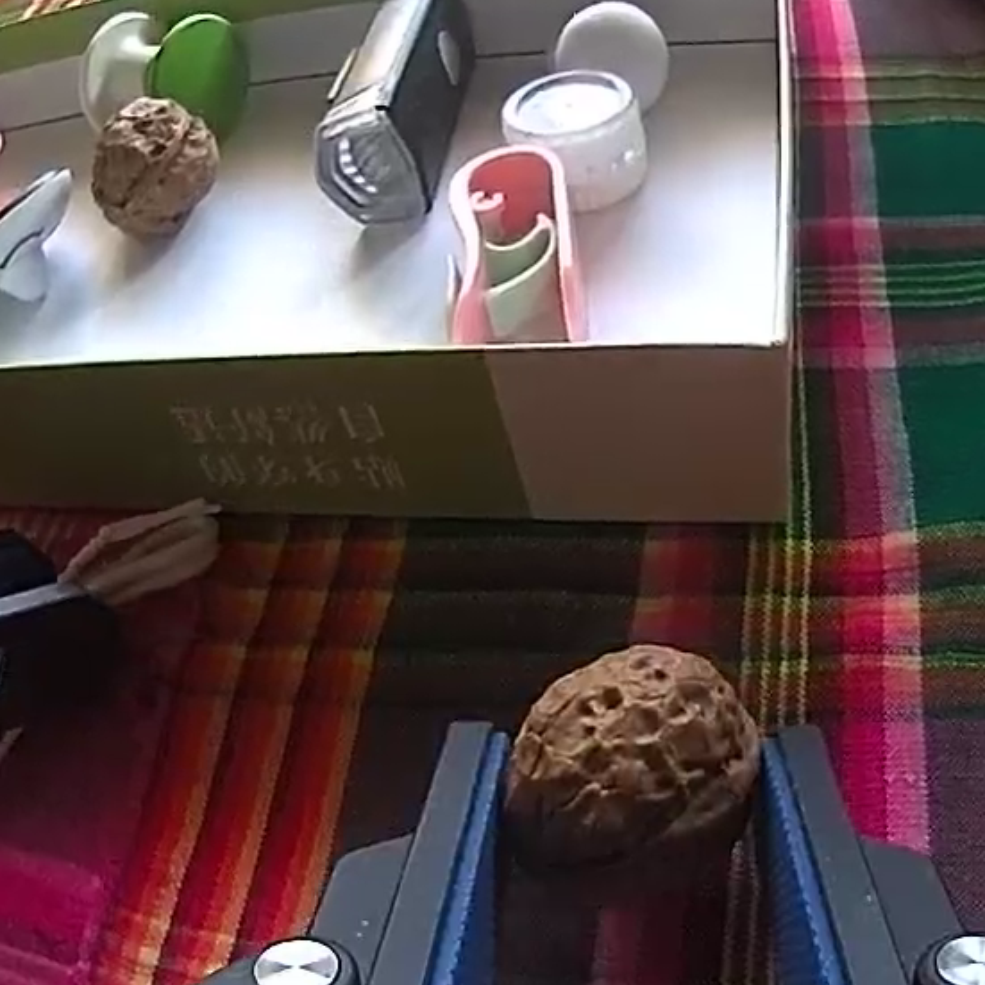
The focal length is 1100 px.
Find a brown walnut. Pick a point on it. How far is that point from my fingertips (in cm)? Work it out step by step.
Where the fingertips would meet: pixel (630, 784), depth ≈ 12.9 cm
Brown walnut: pixel (631, 776), depth ≈ 10.6 cm
Forward = object depth − fingertip depth = 10.6 − 12.9 = -2.3 cm
Right of the fingertips ≈ 0.0 cm
Down from the fingertips ≈ -0.7 cm
Straight-line distance = √(forward² + right² + down²) = √((-2.3)² + 0.0² + (-0.7)²) = 2.4 cm
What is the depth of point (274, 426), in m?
0.151
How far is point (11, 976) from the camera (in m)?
0.125
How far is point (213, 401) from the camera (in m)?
0.149
